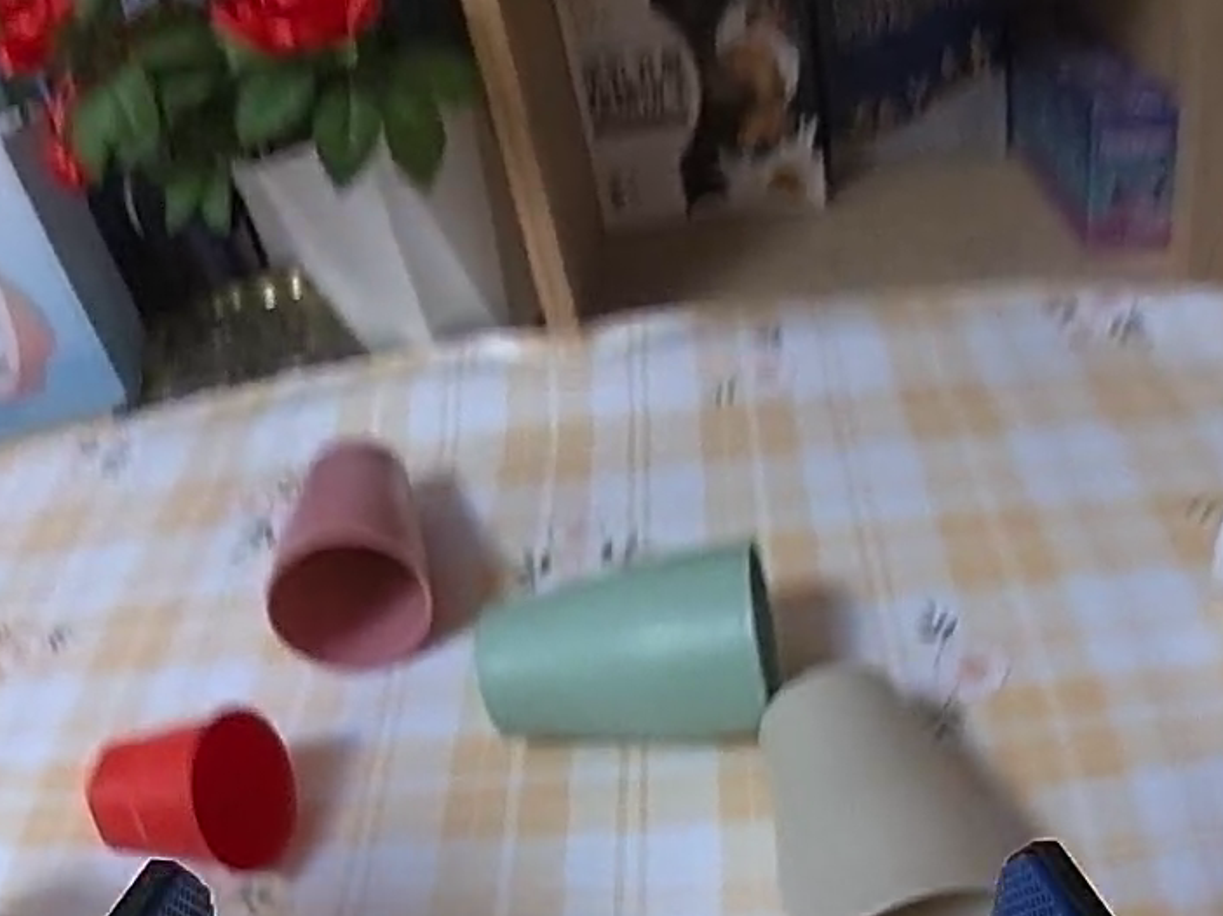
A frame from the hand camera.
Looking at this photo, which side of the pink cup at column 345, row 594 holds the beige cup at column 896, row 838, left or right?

right

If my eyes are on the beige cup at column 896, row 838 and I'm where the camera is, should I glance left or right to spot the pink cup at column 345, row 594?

left

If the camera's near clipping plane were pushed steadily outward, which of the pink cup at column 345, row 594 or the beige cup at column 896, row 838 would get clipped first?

the beige cup

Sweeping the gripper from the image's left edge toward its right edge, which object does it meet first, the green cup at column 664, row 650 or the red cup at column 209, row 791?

the red cup

